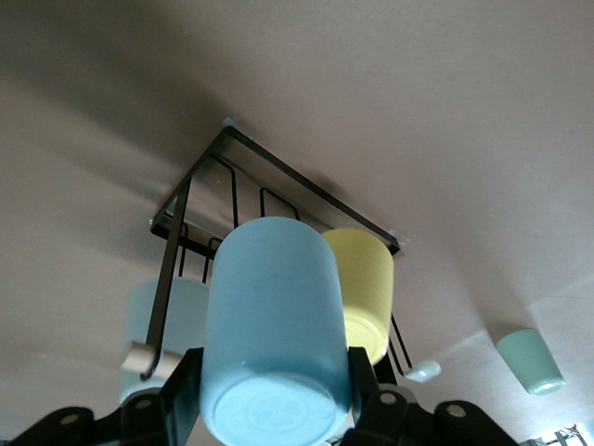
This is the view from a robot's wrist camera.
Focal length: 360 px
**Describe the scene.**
A black gripper is at a light blue cup beside a black wire rack on a pale surface. Another blue cup and a yellow cup are also at the rack. A green cup stands apart on the right.

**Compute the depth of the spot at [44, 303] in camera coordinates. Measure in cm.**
40.7 cm

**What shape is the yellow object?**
It is roughly cylindrical with rounded edges.

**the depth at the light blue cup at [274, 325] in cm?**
13.8 cm

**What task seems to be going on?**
Handling cups at a rack.

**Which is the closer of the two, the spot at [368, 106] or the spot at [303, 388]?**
the spot at [303, 388]

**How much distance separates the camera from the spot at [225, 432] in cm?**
13.5 cm

